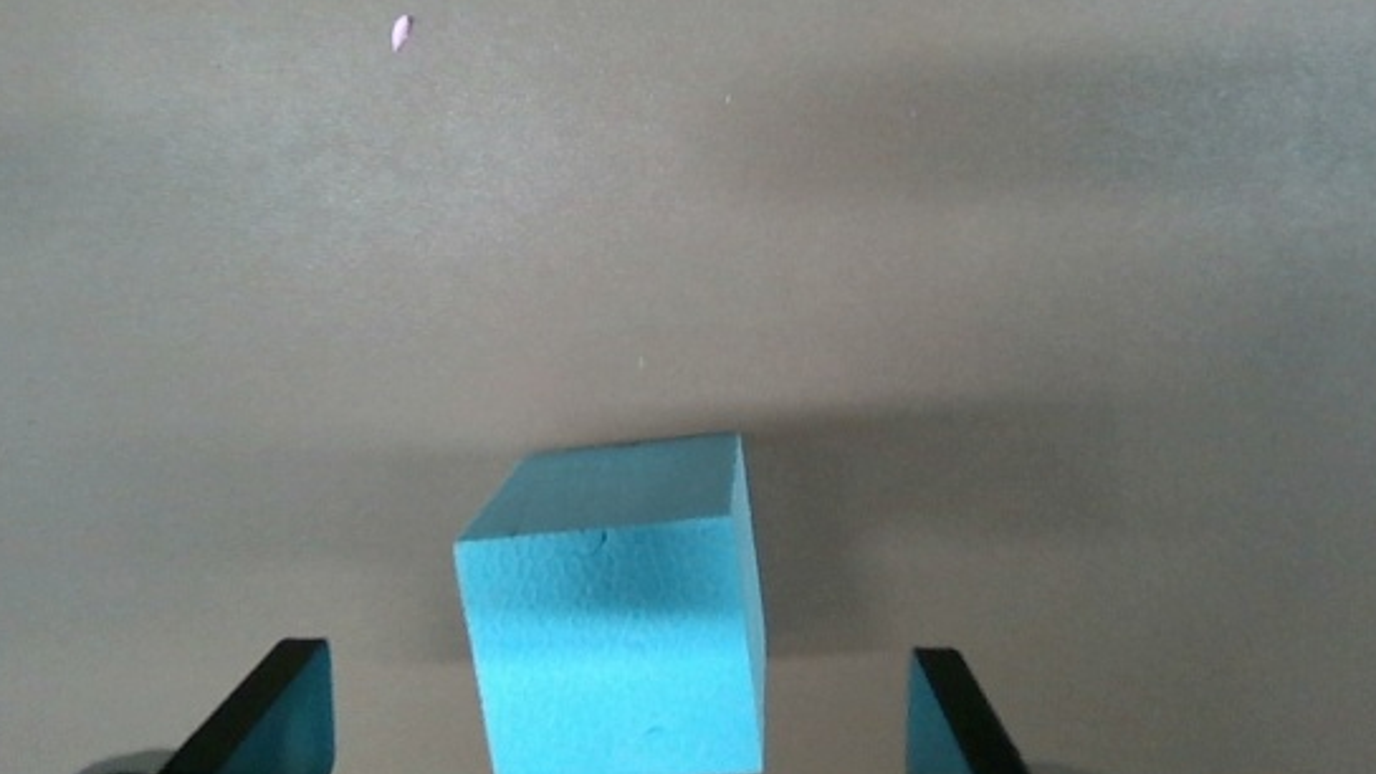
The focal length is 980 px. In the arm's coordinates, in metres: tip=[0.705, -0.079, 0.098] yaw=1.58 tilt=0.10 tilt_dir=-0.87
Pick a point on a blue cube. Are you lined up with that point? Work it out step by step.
Blue cube: at (618, 613)
Going straight down, the gripper lands at: (649, 593)
Offset right in the picture: about -0.007 m
Offset up in the picture: about -0.005 m
Picture right, in the arm's axes = (cos(yaw), sin(yaw)) = (cos(1.58), sin(1.58)) = (-0.009, 1.000)
Picture up, in the arm's axes = (-sin(yaw), cos(yaw)) = (-1.000, -0.009)
Move = offset right * picture right + offset up * picture up = -0.007 * (-0.009, 1.000) + (-0.005) * (-1.000, -0.009) = (0.005, -0.007) m
Goal = tip + move = (0.705, -0.079) + (0.005, -0.007) = (0.710, -0.086) m
Distance to move = sqrt(0.005^2 + (-0.007)^2) = 0.009 m
Lined up (within 0.02 m)? 0.009 < 0.02, so yes
